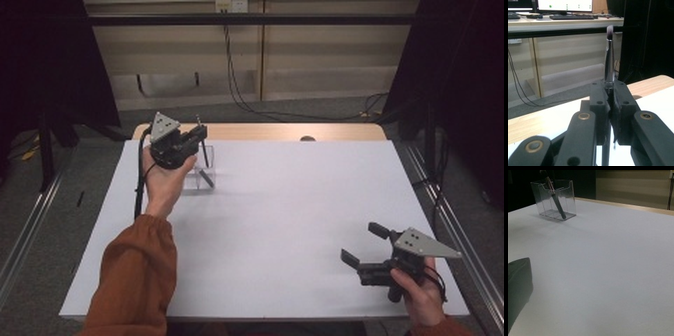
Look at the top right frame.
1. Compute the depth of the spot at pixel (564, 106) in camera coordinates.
16.7in
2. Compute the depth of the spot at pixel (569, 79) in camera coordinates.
75.6in
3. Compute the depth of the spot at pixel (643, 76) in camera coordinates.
60.0in
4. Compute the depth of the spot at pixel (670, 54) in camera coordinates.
46.8in
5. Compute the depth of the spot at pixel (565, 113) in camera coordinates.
15.8in
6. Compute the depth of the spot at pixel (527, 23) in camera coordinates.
44.9in
